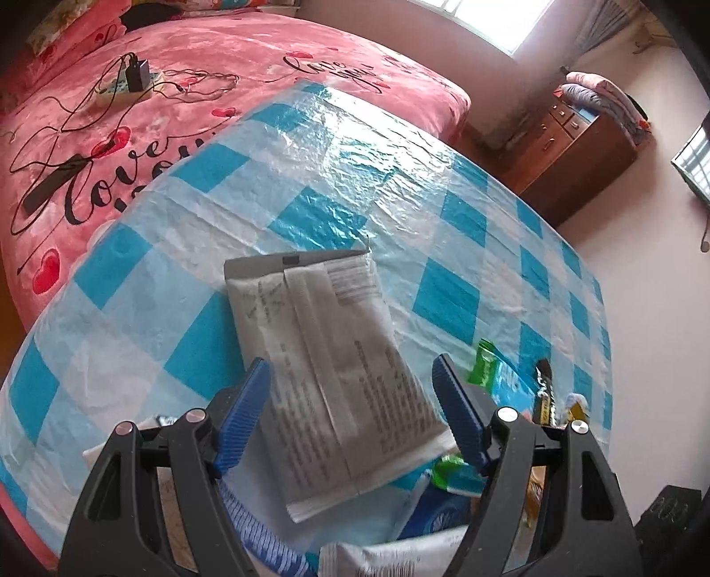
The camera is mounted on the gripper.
From where this photo was taken, how far away is the spot at pixel x=158, y=234? Measure in centimeters. Just the number. 14.8
Depth reading at the spot at pixel x=155, y=144? Measure in centimeters. Just the number. 29.5
What's the range from the camera to the spot at pixel x=203, y=209? Measure in centimeters. Just the number. 16.8
